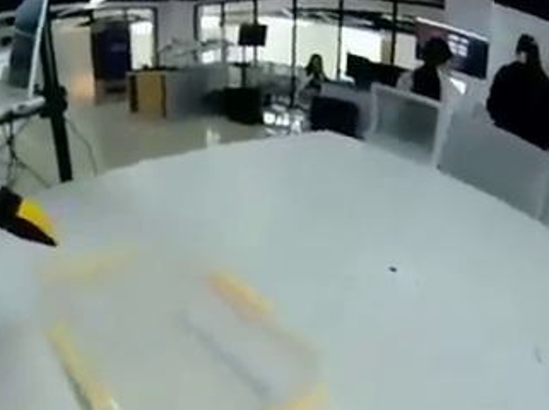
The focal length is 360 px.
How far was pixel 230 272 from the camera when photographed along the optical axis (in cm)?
36.7

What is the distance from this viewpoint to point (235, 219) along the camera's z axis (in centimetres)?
48.4

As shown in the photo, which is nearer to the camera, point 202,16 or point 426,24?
point 426,24

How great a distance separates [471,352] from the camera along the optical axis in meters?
0.301

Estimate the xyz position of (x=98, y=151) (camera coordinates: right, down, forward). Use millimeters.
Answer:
(-1690, -595, 3270)

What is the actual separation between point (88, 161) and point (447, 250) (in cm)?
315.7

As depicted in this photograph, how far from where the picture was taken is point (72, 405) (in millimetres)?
190

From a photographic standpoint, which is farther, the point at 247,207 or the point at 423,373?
the point at 247,207

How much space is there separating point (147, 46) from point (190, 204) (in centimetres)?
554.3

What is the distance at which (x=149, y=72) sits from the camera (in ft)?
14.639

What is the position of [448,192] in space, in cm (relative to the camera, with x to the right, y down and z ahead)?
(40.0, -4.8, 76.0)

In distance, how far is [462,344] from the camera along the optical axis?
1.022ft

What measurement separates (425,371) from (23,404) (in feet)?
1.066

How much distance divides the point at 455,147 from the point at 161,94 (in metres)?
3.996

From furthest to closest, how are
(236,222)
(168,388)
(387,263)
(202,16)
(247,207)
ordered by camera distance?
(202,16), (247,207), (236,222), (387,263), (168,388)

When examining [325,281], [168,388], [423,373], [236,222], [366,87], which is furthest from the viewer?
[366,87]

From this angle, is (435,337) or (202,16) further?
(202,16)

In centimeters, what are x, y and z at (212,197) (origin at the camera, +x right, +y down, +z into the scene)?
(-9.3, -1.2, 54.9)

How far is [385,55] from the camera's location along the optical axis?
16.121ft

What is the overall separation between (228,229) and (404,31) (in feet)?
18.008

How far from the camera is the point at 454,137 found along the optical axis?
1.375 meters

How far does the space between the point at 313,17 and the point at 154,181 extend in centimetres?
538.2

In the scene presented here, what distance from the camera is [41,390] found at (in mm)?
194
